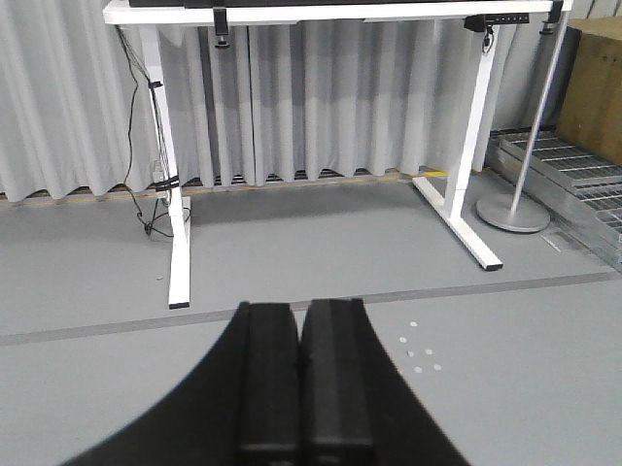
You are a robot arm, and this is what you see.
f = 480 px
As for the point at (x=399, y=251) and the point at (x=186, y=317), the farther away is the point at (x=399, y=251).
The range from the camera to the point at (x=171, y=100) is 1.89 meters.
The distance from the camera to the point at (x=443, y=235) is 1.79 meters.
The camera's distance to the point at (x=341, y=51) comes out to 1.89 meters.
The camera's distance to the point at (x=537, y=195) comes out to 1.96 meters.
